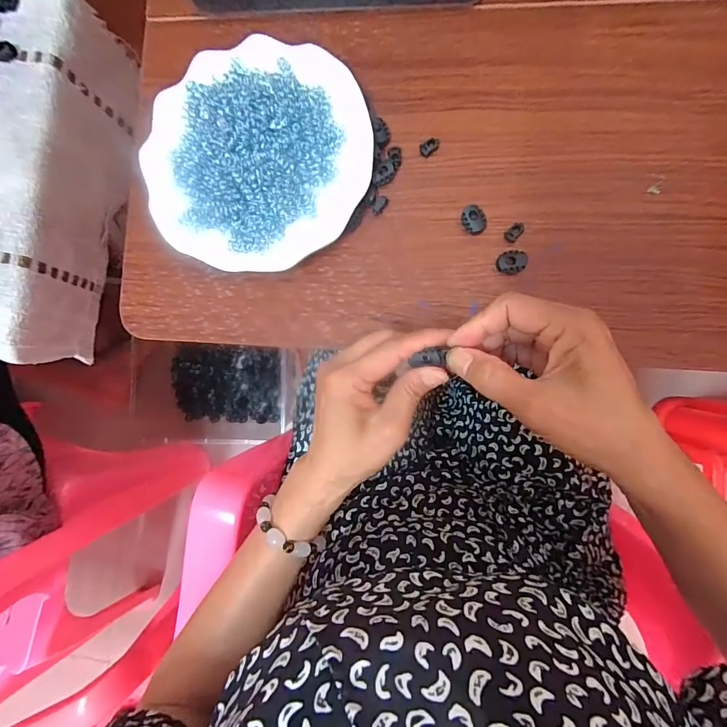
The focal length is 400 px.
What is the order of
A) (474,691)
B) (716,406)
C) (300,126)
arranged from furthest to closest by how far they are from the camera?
(716,406), (300,126), (474,691)

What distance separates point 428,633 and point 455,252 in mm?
266

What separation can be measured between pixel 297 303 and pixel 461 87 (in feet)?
0.745

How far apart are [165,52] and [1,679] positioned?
2.786 feet

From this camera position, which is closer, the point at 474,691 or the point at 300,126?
the point at 474,691

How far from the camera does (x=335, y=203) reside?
324 millimetres

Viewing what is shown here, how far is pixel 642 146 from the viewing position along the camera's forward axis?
0.313m

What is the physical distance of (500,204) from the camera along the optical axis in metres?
0.323

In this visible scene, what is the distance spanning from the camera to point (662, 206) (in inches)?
12.21

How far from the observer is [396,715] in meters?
0.167

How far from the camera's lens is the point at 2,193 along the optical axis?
0.405m

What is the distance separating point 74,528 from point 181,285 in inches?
18.02

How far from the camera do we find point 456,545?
32.6 centimetres

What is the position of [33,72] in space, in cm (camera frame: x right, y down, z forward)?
(-33.3, -29.4, 40.5)

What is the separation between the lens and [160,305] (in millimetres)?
359

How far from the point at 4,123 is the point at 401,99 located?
401 mm

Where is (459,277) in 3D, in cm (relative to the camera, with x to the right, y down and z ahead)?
(7.9, -7.1, 33.1)

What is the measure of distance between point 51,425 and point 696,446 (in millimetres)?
1324

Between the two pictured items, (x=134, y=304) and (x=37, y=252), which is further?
(x=37, y=252)

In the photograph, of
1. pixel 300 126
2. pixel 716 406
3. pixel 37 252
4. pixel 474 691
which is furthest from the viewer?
pixel 716 406

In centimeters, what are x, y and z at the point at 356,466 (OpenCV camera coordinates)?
(-0.4, 6.8, 26.6)

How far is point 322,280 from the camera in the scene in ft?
1.119

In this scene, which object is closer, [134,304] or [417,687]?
[417,687]
